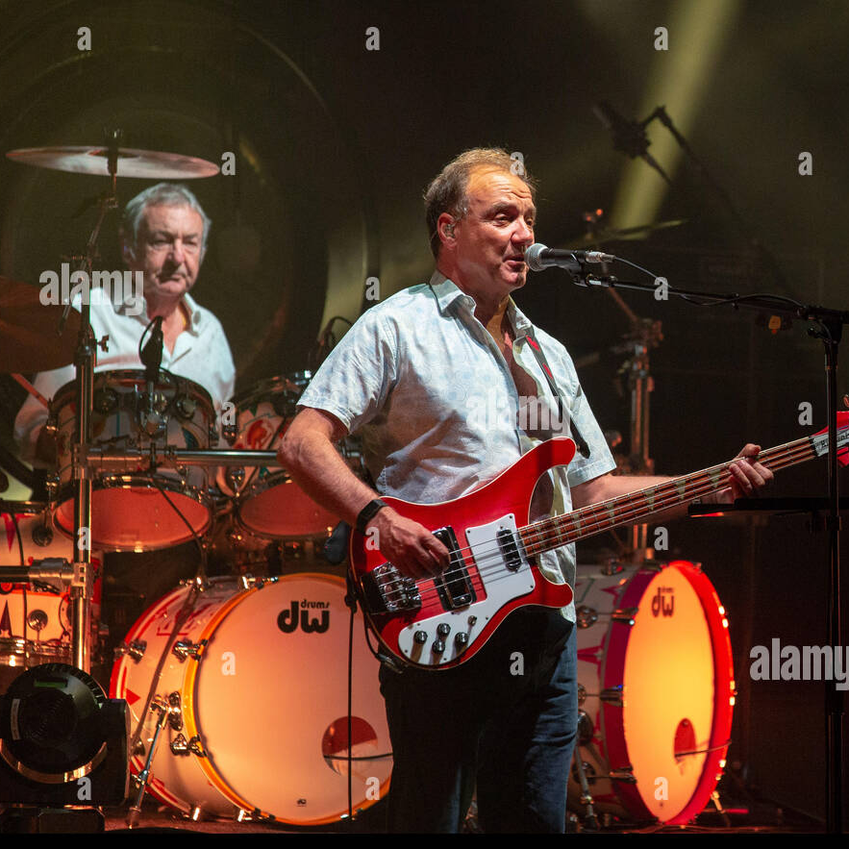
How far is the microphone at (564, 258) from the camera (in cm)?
303.1
